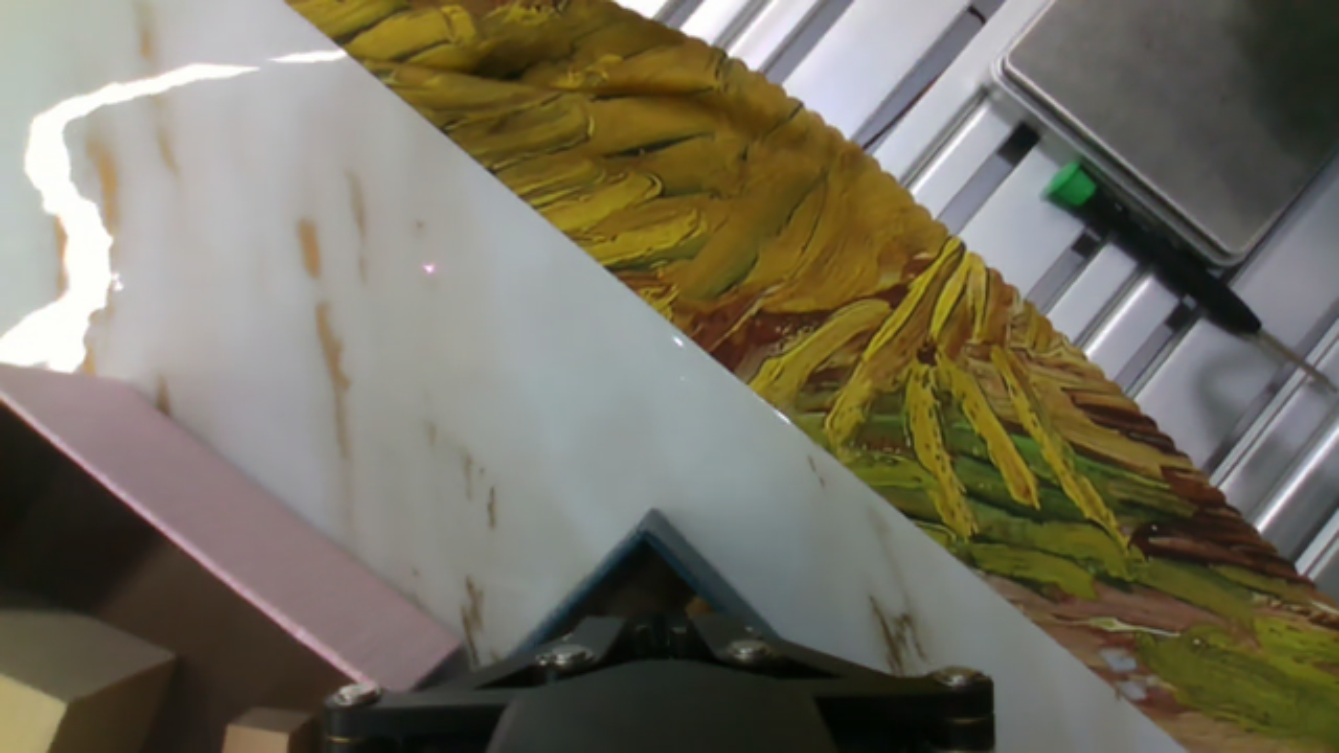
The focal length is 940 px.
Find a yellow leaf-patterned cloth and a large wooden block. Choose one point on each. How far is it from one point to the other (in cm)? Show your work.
Yellow leaf-patterned cloth: at (727, 206), depth: about 31.7 cm
Large wooden block: at (86, 676), depth: about 26.8 cm
Difference in the image plane: about 23.2 cm
Depth difference = 31.7 - 26.8 = 4.9 cm
Distance = sqrt(difference in the image plane^2 + depth difference^2) = sqrt(23.2^2 + 4.9^2) = 23.7 cm
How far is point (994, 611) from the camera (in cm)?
30.9
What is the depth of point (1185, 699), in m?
0.307
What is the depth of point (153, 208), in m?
0.319
